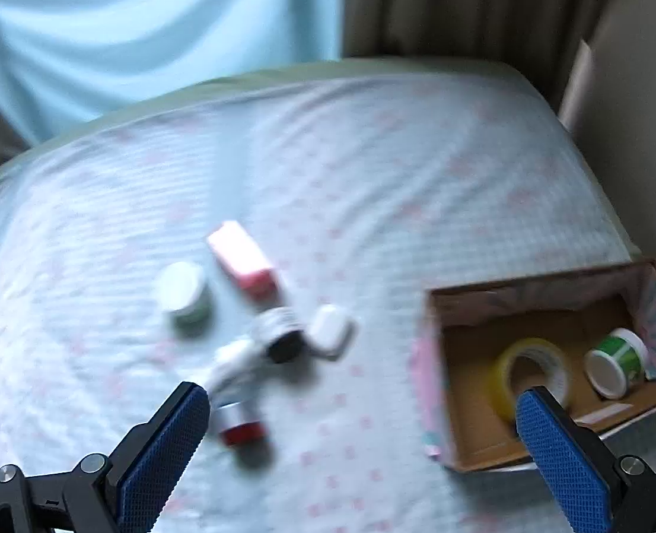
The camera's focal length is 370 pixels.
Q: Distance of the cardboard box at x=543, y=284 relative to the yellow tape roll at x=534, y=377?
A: Approx. 12.3 centimetres.
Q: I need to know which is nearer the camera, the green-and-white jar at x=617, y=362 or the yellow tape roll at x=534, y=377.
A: The green-and-white jar.
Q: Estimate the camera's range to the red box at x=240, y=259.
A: Approx. 47.5 centimetres.
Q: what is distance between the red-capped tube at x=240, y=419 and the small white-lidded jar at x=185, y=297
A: Approx. 17.4 centimetres.
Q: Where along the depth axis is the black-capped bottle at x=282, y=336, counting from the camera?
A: Approx. 40.8 centimetres.
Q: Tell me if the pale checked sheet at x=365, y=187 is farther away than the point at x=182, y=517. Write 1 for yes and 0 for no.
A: 1
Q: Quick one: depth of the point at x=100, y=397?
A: Approx. 43.7 centimetres.
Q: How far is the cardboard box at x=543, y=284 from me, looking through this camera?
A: Approx. 34.8 centimetres.
